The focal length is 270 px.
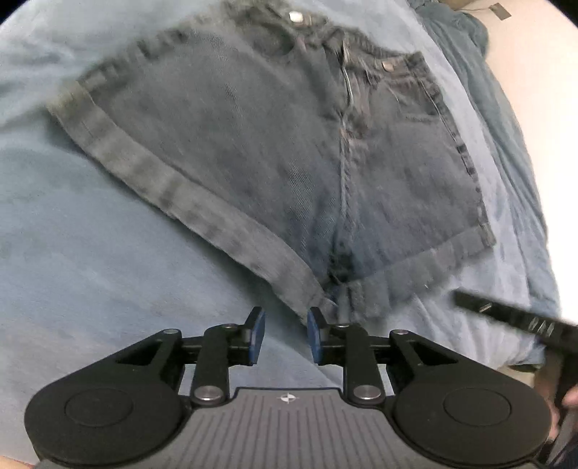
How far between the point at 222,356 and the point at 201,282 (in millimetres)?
110

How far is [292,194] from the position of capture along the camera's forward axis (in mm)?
221

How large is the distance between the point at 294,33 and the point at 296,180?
0.632ft

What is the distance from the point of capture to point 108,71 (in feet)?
0.536

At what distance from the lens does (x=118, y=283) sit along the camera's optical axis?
0.147 meters

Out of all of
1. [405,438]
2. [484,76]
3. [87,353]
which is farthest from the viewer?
[484,76]

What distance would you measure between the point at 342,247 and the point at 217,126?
0.152m

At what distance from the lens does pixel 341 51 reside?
268mm

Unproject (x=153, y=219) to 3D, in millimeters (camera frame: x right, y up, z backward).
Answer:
(-95, 19, -174)

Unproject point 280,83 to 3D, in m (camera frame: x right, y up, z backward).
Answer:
(-0.006, 0.164, -0.233)

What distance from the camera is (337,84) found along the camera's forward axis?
0.842 feet

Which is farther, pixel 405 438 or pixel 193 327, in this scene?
pixel 193 327

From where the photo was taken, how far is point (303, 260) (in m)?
0.218

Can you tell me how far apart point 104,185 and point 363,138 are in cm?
24.7

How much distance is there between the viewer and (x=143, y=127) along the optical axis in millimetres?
182

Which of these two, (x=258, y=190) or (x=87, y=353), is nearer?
(x=87, y=353)

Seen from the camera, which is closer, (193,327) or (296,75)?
(193,327)

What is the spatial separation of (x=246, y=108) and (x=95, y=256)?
178 millimetres

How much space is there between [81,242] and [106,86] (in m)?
0.143

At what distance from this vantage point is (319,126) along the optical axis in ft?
0.796

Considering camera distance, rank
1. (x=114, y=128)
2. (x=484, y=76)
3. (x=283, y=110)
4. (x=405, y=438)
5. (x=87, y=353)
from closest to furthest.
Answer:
(x=405, y=438) < (x=87, y=353) < (x=114, y=128) < (x=283, y=110) < (x=484, y=76)

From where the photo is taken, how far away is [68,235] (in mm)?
133

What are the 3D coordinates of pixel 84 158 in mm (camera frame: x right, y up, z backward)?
(-153, 66, -151)
